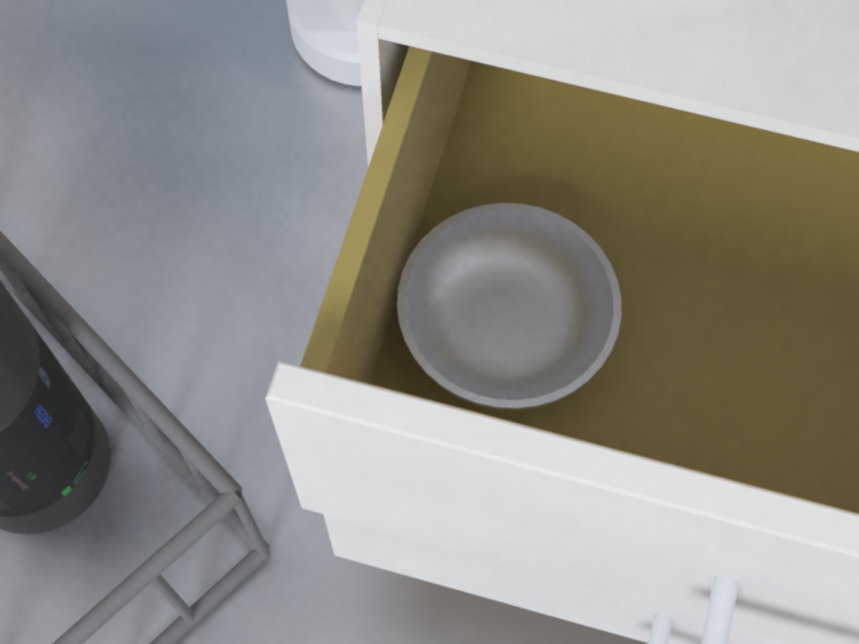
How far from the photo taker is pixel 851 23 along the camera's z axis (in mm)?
409

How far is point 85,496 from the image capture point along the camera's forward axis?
74.5 cm

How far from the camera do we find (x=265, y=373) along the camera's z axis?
0.793 metres

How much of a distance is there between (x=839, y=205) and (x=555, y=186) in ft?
0.382

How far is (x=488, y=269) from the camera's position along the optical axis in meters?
0.513

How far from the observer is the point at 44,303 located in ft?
2.196

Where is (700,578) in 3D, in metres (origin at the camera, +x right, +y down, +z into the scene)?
(0.087, 0.083, 0.416)

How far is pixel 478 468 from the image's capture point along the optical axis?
37.4 centimetres

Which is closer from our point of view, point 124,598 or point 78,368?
point 124,598

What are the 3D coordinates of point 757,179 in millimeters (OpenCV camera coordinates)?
(136, -59, 535)

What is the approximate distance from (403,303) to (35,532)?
14.47 inches

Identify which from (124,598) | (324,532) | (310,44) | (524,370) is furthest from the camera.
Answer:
(310,44)

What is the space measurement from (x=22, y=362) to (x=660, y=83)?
0.343 m

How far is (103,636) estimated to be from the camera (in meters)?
0.730

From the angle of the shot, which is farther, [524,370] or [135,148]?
[135,148]

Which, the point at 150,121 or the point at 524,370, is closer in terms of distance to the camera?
the point at 524,370

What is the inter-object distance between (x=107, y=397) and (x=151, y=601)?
130 mm

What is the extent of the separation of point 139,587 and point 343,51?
0.391m

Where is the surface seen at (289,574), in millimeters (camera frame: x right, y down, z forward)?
(-81, 146, 744)

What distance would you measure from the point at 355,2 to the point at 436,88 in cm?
36.9

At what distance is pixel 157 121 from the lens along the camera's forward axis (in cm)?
86.3

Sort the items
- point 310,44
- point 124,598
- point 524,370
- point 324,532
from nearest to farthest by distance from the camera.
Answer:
point 524,370, point 124,598, point 324,532, point 310,44

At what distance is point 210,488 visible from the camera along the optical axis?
735 millimetres
